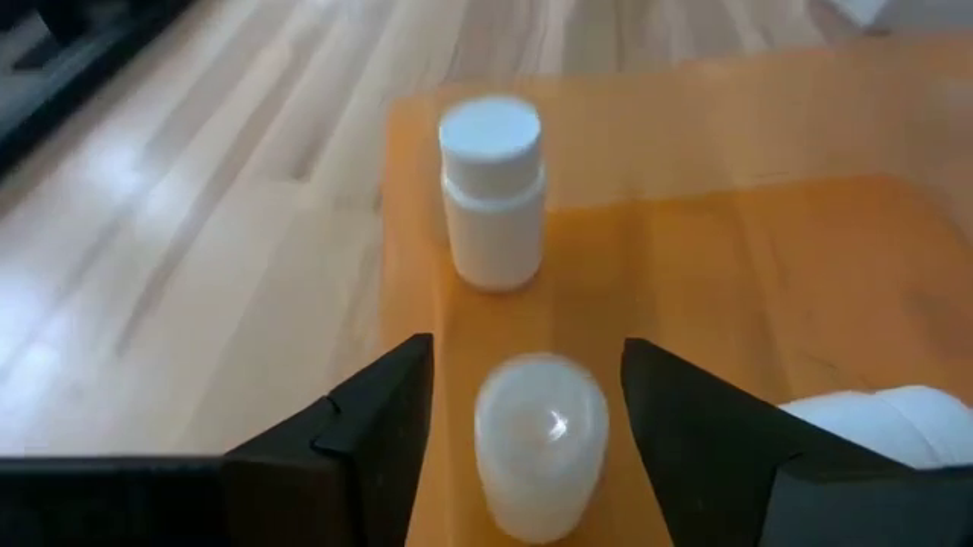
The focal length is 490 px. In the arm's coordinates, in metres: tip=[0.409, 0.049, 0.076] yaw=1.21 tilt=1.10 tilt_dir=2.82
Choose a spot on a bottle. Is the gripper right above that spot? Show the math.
Bottle: pixel (494, 184)
Spot straight below the gripper: (536, 396)
Error right in the image ≈ -0.009 m
Error up in the image ≈ 0.079 m
Image right, in the arm's axes = (cos(yaw), sin(yaw)) = (cos(1.21), sin(1.21)) = (0.353, 0.936)
Image up, in the arm's axes = (-sin(yaw), cos(yaw)) = (-0.936, 0.353)
Move = error right × image right + error up × image up = -0.009 × (0.353, 0.936) + 0.079 × (-0.936, 0.353) = (-0.077, 0.019) m
Goal = tip + move = (0.409, 0.049) + (-0.077, 0.019) = (0.332, 0.068) m
Length of the move = √((-0.077)² + 0.019²) = 0.079 m
Lined up (within 0.02 m)? 0.079 ≥ 0.02, so no
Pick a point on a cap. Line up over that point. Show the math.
Cap: pixel (491, 123)
Spot straight below the gripper: (536, 396)
Error right in the image ≈ -0.010 m
Error up in the image ≈ 0.097 m
Image right, in the arm's axes = (cos(yaw), sin(yaw)) = (cos(1.21), sin(1.21)) = (0.353, 0.936)
Image up, in the arm's axes = (-sin(yaw), cos(yaw)) = (-0.936, 0.353)
Move = error right × image right + error up × image up = -0.010 × (0.353, 0.936) + 0.097 × (-0.936, 0.353) = (-0.094, 0.025) m
Goal = tip + move = (0.409, 0.049) + (-0.094, 0.025) = (0.315, 0.074) m
Length of the move = √((-0.094)² + 0.025²) = 0.097 m
Lined up before moving (within 0.02 m)? 0.097 ≥ 0.02, so no
